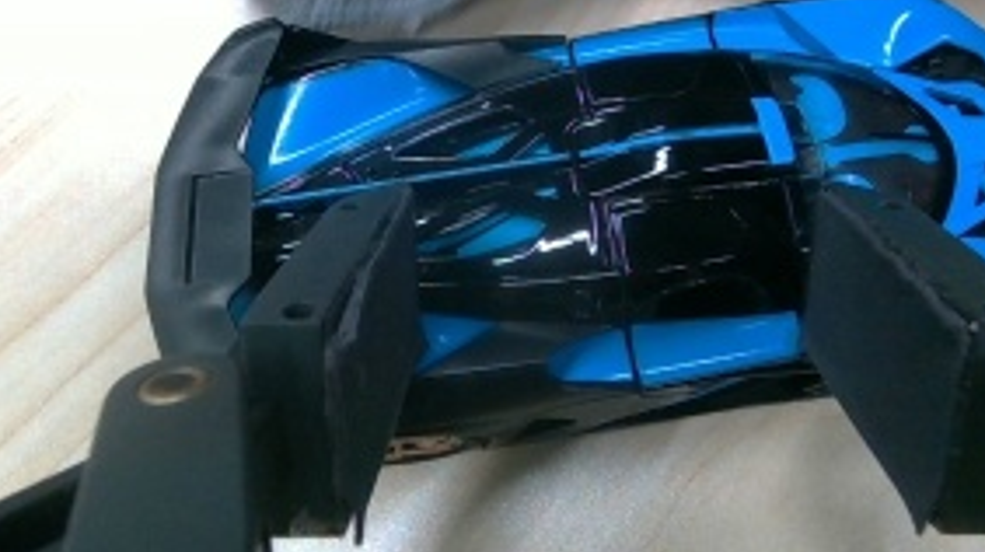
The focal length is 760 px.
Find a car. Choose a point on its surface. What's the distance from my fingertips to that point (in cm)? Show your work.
Where the fingertips would meet: pixel (606, 242), depth: about 11.4 cm
Car: pixel (616, 158), depth: about 12.0 cm
Ahead = object depth - fingertip depth = 12.0 - 11.4 = 0.6 cm
Right of the fingertips: about 0.2 cm
Down from the fingertips: about -1.3 cm
Total distance = sqrt(ahead^2 + right^2 + down^2) = sqrt(0.6^2 + 0.2^2 + (-1.3)^2) = 1.4 cm
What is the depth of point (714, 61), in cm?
12.8
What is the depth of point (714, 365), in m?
0.112
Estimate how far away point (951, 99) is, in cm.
12.7
